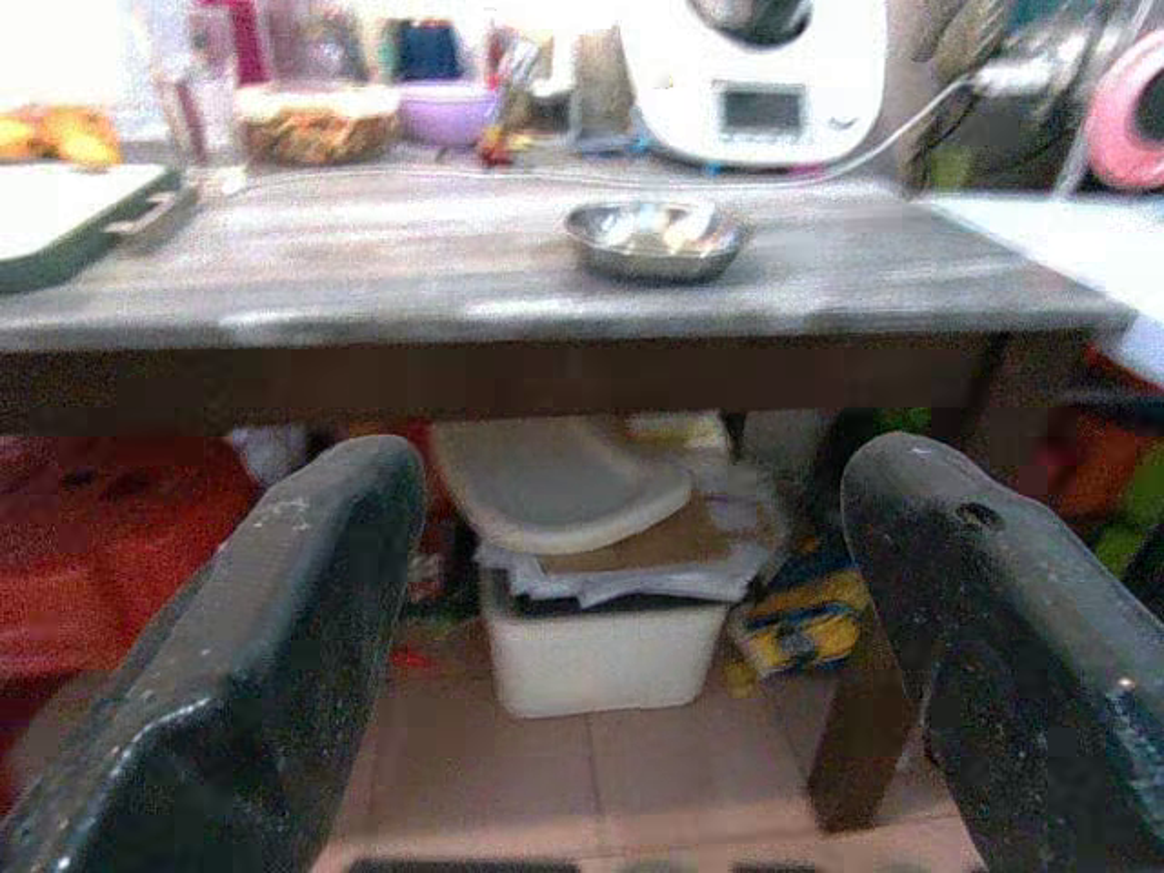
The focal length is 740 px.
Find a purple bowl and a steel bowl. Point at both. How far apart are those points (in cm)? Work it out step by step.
Purple bowl: at (442, 113), depth ≈ 81.8 cm
Steel bowl: at (628, 255), depth ≈ 47.9 cm
Gap in the image plane ≈ 30.1 cm
Depth gap = 81.8 - 47.9 = 33.9 cm
Distance = √(gap in the image plane² + depth gap²) = √(30.1² + 33.9²) = 45.3 cm
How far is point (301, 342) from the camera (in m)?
0.430
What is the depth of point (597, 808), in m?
0.904
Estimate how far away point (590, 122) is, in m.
0.969
